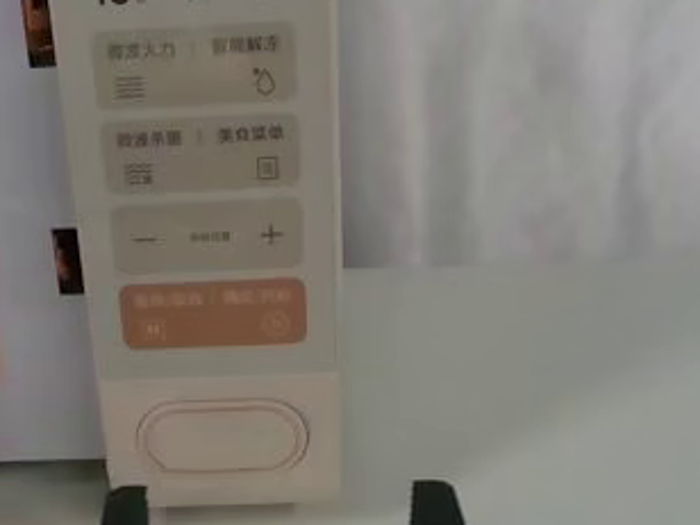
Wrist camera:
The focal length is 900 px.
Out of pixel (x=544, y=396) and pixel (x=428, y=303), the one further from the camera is pixel (x=428, y=303).
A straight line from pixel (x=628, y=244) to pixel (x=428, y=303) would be 0.218 m long.
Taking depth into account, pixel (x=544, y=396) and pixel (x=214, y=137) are 0.213 m apart.
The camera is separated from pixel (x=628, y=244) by 0.642 m.
